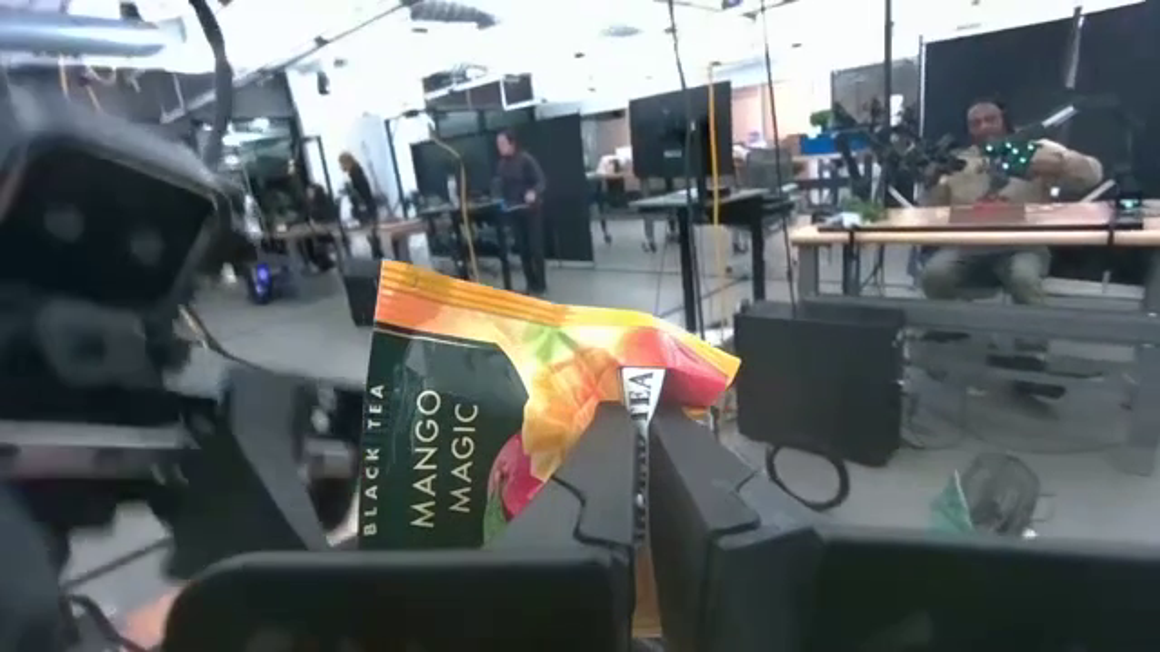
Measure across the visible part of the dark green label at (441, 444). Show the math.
Physical size ~ 2.5 cm
Edges: (362, 436), (497, 451)
Size in pixels = sqrt((497 - 362)**2 + (451 - 436)**2) = 136 px
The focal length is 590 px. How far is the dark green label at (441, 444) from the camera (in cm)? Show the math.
Distance = focal length * physical size / size in pixels = 590 * 2.5 / 136 = 10.8 cm
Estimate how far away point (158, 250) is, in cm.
16.9
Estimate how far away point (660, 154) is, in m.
3.014
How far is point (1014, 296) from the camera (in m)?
2.246
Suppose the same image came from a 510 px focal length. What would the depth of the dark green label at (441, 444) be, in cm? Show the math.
Distance = focal length * physical size / size in pixels = 510 * 2.5 / 136 = 9.4 cm
